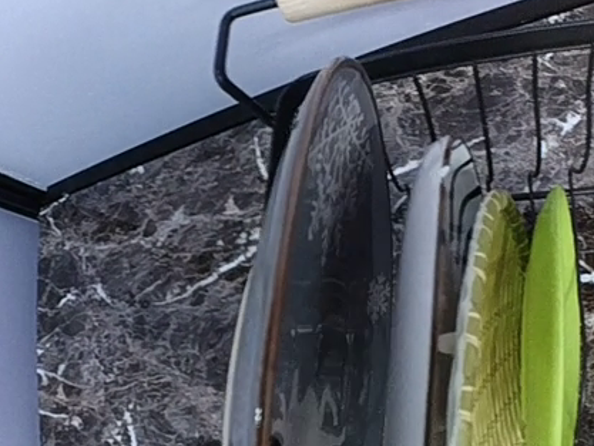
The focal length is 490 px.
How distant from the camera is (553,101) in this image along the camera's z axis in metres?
0.305

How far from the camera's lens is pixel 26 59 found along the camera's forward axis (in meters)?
0.330

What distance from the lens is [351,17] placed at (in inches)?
13.76

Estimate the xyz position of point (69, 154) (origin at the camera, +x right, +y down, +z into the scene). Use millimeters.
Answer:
(-242, -72, 478)

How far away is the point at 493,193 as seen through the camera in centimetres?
18.8

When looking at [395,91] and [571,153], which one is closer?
[571,153]

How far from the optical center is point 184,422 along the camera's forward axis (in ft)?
1.172

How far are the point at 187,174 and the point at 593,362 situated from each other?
13.73 inches

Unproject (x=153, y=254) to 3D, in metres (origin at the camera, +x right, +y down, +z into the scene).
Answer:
(-0.125, 0.028, 0.414)

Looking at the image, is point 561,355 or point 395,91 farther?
point 395,91

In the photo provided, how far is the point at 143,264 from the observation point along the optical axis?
0.416 meters

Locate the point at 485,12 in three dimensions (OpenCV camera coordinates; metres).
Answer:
(0.154, -0.164, 0.347)

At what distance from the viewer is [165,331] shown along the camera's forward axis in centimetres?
38.7

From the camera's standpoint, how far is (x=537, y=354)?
156mm

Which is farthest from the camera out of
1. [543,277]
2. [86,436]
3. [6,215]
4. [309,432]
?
[6,215]

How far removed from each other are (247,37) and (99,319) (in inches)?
11.15

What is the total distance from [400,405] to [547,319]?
0.227 ft

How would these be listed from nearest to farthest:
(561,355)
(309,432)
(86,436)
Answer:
(309,432), (561,355), (86,436)

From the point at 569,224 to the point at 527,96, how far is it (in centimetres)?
16.5

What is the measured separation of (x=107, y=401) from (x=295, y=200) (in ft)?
1.287

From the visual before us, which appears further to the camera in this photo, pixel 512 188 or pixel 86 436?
pixel 86 436

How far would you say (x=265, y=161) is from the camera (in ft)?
1.282
